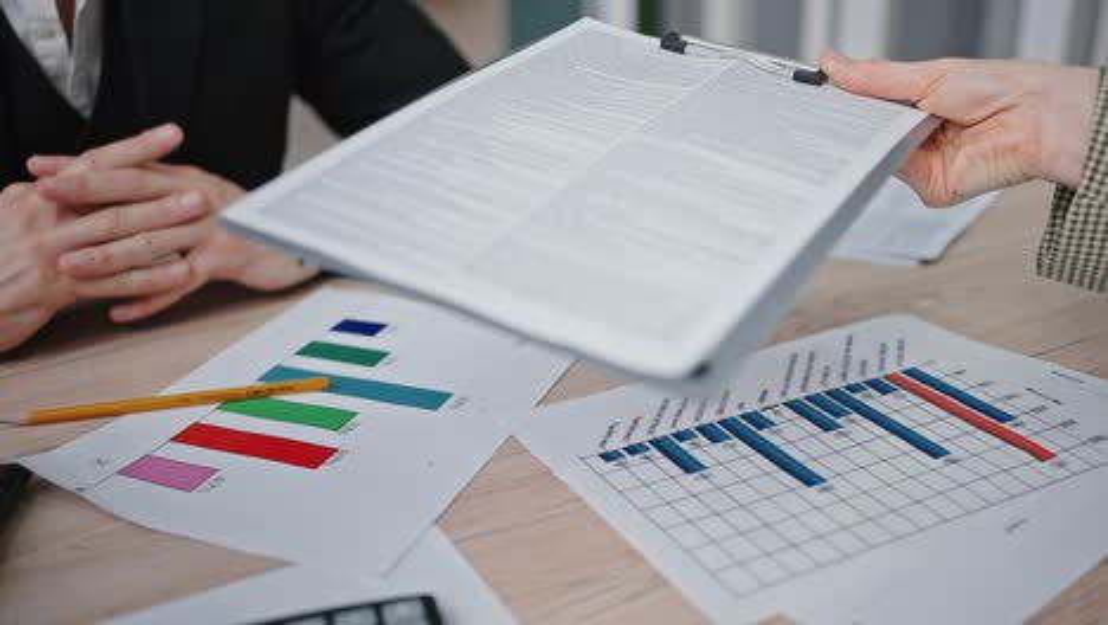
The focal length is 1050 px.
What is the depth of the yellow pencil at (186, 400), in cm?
71.5
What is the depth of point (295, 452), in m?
0.667
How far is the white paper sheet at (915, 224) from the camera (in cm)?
103.2
